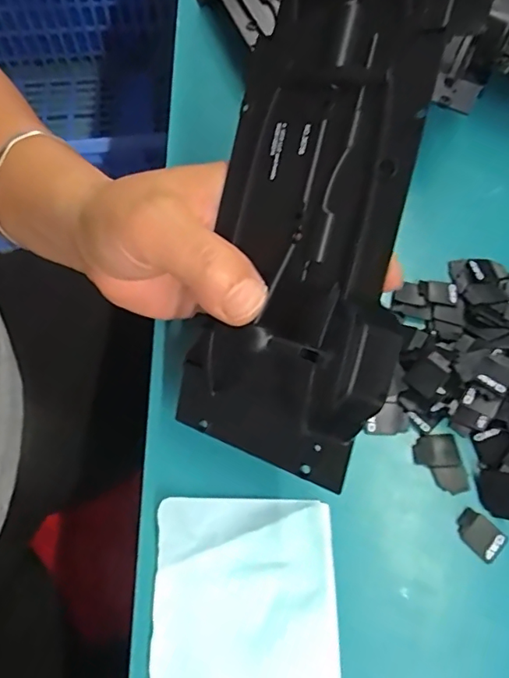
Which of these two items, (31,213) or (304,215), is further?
(31,213)

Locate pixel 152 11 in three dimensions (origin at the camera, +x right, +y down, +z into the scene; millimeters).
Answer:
(-219, -706, 1048)

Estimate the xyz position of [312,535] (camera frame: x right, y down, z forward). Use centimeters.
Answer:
(2.3, 7.9, 21.7)

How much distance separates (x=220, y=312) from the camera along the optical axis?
174 millimetres

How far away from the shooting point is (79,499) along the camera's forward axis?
47.0cm

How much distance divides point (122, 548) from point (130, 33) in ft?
3.537

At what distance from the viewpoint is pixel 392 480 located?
0.229 metres

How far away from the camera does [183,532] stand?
214 mm

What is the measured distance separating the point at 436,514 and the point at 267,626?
82 millimetres

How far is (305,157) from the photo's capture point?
0.581 feet

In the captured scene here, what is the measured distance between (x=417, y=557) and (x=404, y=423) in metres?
0.053

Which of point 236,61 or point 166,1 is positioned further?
point 166,1

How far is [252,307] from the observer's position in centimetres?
17.0

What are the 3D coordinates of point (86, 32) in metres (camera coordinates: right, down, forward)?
(-0.376, -0.686, 1.084)

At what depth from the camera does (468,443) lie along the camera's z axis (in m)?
0.235

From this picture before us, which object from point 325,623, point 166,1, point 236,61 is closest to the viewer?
point 325,623

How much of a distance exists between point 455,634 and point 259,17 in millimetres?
322

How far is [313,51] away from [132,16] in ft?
3.668

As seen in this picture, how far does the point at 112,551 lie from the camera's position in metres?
0.465

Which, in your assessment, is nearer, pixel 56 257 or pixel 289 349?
pixel 289 349

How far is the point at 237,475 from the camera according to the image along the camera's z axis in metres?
0.227

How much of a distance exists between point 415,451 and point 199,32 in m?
0.280

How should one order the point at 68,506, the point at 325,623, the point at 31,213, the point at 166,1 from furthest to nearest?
the point at 166,1, the point at 68,506, the point at 31,213, the point at 325,623
